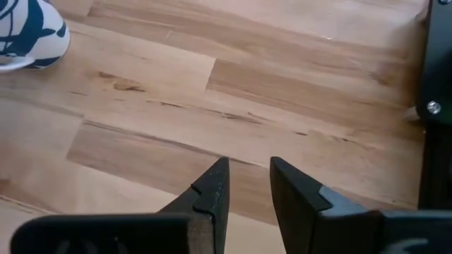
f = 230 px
gripper needs to line up with the white mug at (35, 36) — move left or right? -> left
Say right or left: which way should the white handle at (18, 62) move to be centred horizontally in this photo? -> right
For the gripper to back away from the white mug at (35, 36), is the correct image-space direction up or down? -> down
Should the gripper be moved down or up in the picture so that it moves away from the white handle at (18, 62)? -> down
